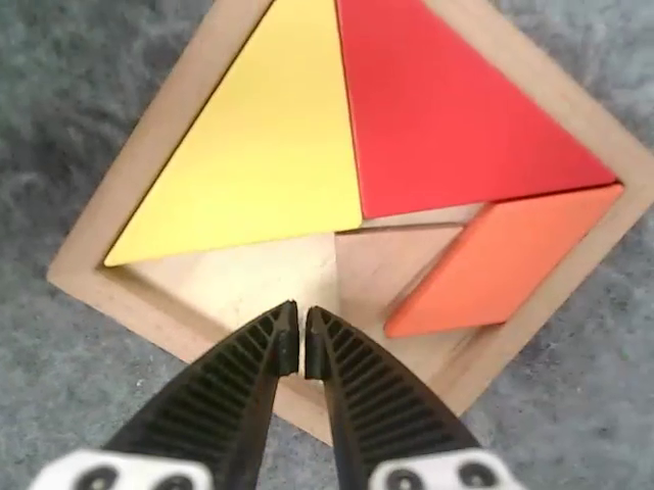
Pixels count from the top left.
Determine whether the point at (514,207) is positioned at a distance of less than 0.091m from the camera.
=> No
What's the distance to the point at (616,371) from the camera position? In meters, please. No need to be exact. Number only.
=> 0.15
